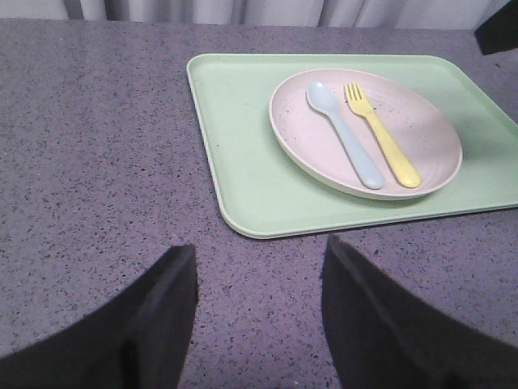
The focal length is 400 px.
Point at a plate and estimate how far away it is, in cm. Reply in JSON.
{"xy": [423, 133], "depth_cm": 44.1}
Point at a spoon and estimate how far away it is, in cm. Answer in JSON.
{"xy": [320, 99], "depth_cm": 45.3}
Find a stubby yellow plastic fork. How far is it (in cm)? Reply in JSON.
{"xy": [403, 170], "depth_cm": 39.1}
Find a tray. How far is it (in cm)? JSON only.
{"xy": [269, 198], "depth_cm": 35.3}
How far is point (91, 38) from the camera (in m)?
0.490
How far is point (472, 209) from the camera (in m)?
0.373
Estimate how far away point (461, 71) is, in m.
0.552
